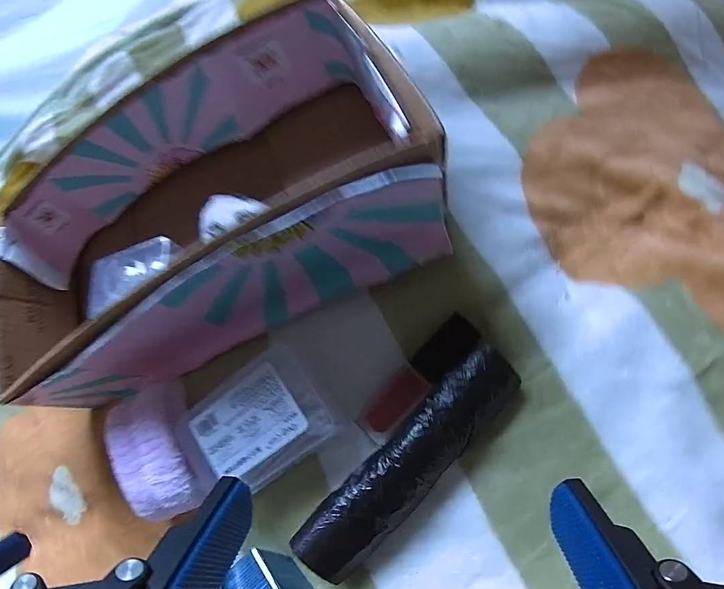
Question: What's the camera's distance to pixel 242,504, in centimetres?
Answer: 10 centimeters

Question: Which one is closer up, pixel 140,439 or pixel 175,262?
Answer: pixel 175,262

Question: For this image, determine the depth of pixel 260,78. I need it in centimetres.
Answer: 27 centimeters

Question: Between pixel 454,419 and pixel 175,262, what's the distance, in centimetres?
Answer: 15 centimeters

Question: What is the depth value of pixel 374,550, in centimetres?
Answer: 18 centimeters

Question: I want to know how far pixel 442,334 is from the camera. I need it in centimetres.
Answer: 22 centimeters

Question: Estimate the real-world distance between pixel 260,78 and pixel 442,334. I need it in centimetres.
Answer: 23 centimeters

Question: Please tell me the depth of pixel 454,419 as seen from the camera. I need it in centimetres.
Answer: 19 centimeters

